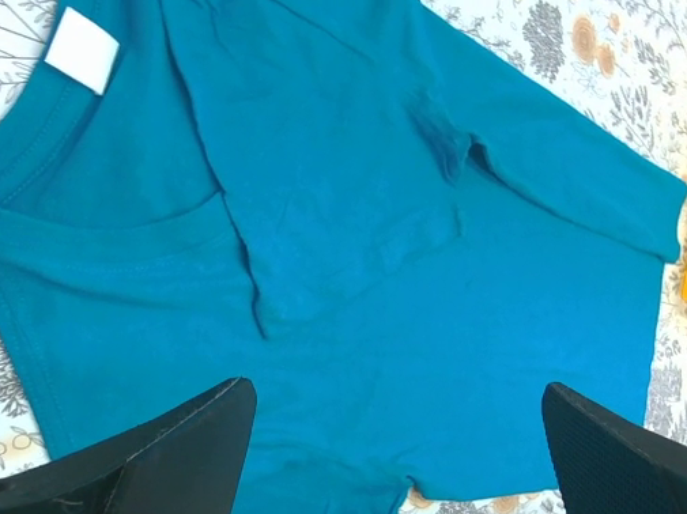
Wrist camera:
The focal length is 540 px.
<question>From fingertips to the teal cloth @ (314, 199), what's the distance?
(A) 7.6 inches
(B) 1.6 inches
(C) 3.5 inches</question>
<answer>(A)</answer>
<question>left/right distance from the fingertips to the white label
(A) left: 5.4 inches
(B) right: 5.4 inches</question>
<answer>(A)</answer>
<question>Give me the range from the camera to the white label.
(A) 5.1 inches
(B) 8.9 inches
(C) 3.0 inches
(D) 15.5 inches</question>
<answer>(B)</answer>
